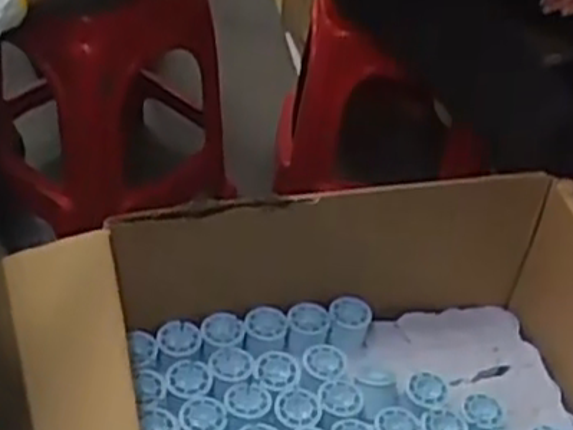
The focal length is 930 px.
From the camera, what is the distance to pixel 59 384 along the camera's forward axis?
0.918m

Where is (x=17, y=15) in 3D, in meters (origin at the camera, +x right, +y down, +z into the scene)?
(-0.218, -0.162, 0.759)

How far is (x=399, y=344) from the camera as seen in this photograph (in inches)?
49.43

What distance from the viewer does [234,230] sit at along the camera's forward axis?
110.5cm

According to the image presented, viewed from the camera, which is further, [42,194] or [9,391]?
[42,194]

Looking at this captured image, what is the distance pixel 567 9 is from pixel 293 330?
555mm

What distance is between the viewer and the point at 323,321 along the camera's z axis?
1.232 metres

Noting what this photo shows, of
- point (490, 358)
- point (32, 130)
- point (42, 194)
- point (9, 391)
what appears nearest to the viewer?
point (9, 391)

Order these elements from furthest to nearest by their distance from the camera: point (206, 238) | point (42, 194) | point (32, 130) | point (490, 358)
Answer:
point (32, 130), point (42, 194), point (490, 358), point (206, 238)

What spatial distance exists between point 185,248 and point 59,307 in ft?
0.664

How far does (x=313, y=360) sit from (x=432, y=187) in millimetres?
263

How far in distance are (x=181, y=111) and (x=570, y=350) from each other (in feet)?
3.137

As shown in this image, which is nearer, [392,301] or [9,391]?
[9,391]

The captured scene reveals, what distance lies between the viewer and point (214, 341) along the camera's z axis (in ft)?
3.871

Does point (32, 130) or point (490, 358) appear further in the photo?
point (32, 130)

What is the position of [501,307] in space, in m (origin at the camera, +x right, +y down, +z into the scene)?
(0.311, 0.133, 1.344)

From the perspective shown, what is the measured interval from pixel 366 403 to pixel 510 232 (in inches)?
11.63

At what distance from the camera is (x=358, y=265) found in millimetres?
1218

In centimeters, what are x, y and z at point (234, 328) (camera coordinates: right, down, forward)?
(-6.7, 14.7, 119.5)

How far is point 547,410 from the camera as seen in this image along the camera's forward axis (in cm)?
123.3

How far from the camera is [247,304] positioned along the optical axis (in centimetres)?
120.6

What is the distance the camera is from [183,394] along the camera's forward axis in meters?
1.112

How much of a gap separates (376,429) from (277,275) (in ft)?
0.759
